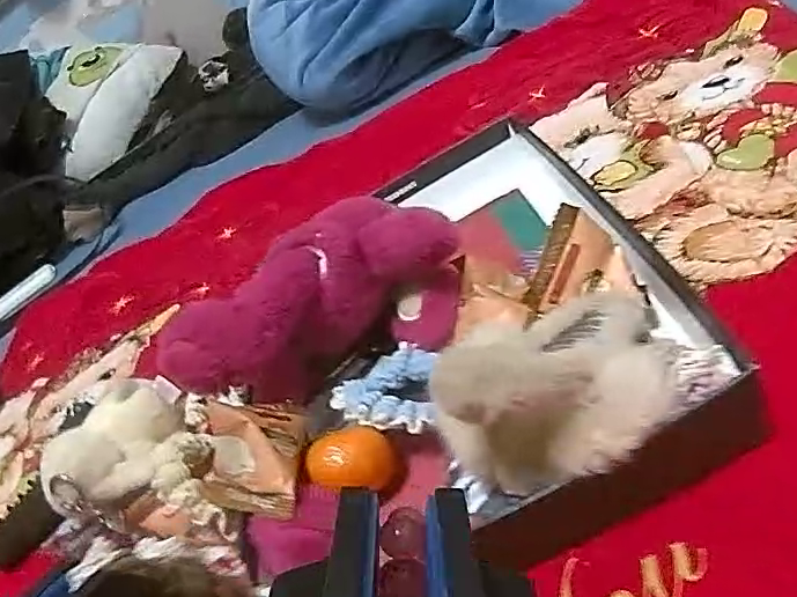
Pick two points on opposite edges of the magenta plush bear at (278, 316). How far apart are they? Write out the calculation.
Actual size ≈ 15.1 cm
Edges: (156, 364), (457, 248)
Size in the image = √((457 - 156)² + (364 - 248)²) = 323 px
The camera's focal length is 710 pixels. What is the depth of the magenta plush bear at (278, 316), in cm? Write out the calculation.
Distance = focal length · actual size / size in the image = 710 · 15.1 / 323 = 33.2 cm
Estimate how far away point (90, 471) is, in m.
0.387
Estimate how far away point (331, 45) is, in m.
0.798
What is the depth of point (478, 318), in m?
0.303
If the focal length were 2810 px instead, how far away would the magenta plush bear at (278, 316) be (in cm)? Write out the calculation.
Distance = focal length · actual size / size in the image = 2810 · 15.1 / 323 = 131.4 cm
